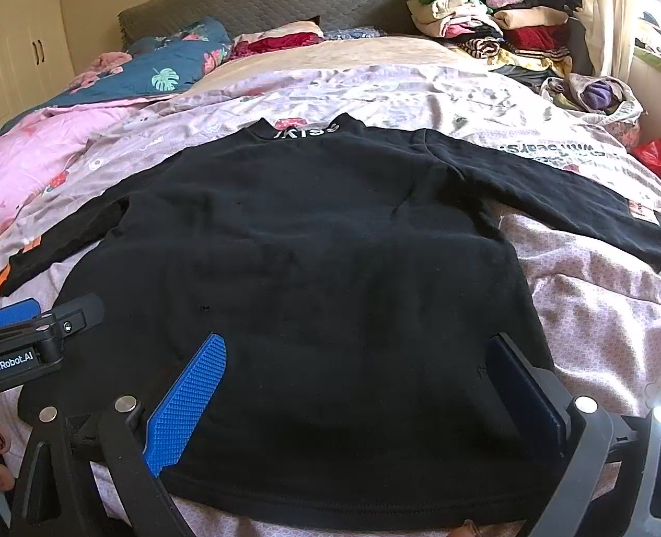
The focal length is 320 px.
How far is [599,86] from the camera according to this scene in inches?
35.44

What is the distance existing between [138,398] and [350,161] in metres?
0.330

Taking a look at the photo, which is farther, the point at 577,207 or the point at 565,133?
the point at 565,133

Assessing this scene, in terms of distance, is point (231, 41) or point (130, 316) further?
point (231, 41)

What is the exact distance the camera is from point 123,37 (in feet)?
4.953

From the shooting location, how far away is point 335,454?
15.0 cm

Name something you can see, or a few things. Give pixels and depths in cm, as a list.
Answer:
- black shirt (306, 281): 22.9 cm

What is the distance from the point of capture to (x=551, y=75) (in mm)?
1177

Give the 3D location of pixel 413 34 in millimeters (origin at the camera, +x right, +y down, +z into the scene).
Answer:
(499, -1472, 1576)

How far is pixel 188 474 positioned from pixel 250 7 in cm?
226.9

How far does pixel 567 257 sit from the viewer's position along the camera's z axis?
198 millimetres

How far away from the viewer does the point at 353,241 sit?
0.250m

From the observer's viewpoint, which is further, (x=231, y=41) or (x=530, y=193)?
(x=231, y=41)

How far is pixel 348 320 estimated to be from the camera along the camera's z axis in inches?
8.01

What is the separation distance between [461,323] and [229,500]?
0.175 metres

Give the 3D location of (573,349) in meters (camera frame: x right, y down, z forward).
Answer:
(0.161, 0.058, 0.165)

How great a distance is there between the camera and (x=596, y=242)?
203 millimetres

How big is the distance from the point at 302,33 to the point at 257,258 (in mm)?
1756
